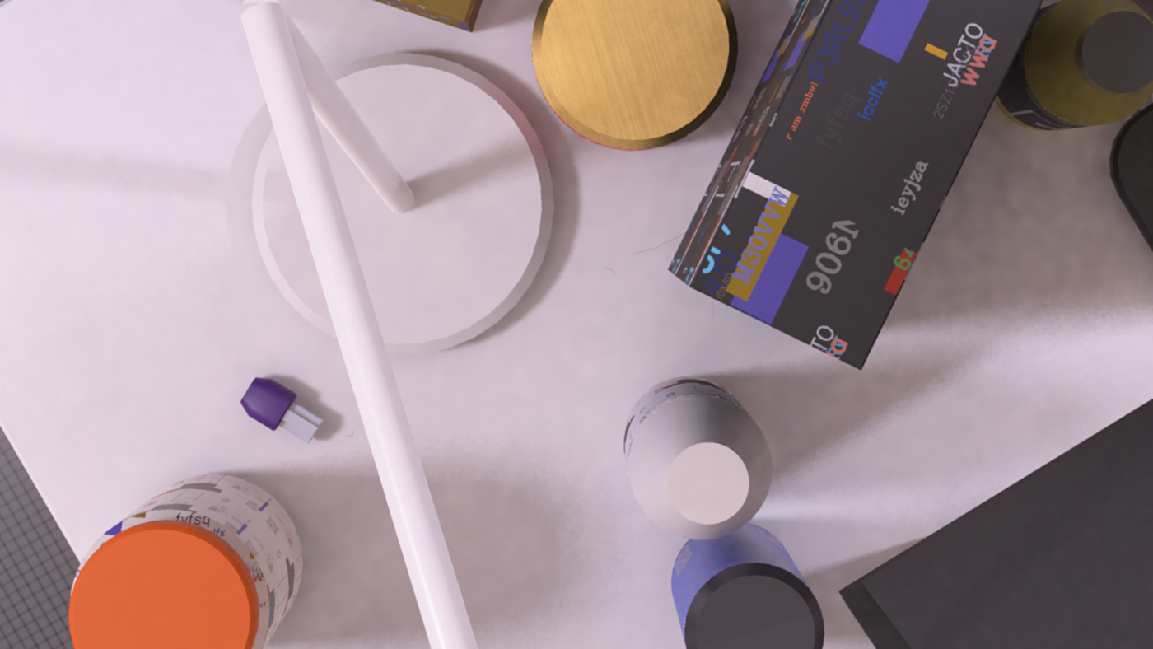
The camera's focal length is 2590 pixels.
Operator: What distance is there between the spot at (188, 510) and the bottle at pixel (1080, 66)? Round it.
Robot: ~37cm
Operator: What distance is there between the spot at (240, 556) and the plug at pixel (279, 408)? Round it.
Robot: ~13cm
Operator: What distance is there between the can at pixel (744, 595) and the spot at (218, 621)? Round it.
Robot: ~20cm
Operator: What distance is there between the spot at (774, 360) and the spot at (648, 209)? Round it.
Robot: ~8cm
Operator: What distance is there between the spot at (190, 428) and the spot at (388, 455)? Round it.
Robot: ~41cm
